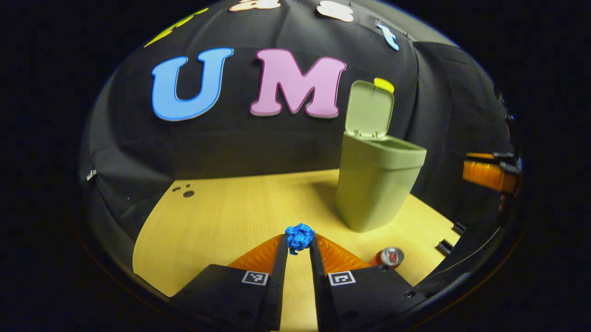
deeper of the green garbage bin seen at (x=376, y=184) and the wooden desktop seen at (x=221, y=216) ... the wooden desktop
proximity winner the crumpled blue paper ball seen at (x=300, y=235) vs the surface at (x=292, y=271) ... the crumpled blue paper ball seen at (x=300, y=235)
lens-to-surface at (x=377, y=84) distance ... 53 centimetres
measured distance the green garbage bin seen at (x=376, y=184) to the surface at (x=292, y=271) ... 30 centimetres
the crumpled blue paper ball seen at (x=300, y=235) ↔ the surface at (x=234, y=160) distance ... 53 centimetres
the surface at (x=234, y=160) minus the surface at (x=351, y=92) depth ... 22 centimetres
